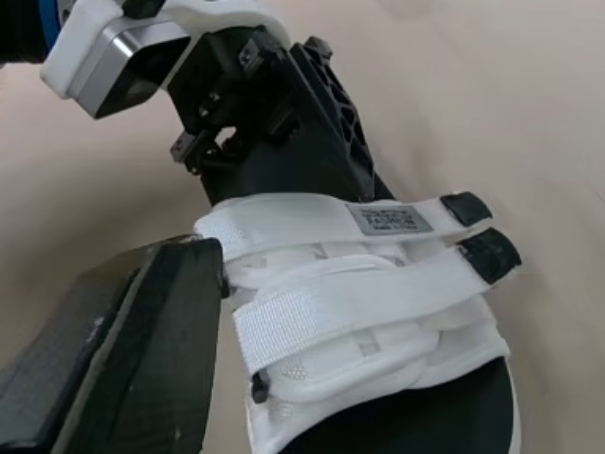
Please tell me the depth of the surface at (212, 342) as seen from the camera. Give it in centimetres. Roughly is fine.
The surface at (212, 342) sits about 10 cm away.

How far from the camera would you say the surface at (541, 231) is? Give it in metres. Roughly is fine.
About 0.30 m from the camera.

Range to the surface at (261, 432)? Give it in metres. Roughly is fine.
Looks like 0.20 m.

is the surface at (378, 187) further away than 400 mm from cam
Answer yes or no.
No.

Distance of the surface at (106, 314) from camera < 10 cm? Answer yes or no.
Yes.

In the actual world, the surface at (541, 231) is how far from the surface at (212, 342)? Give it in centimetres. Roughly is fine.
Around 25 cm.

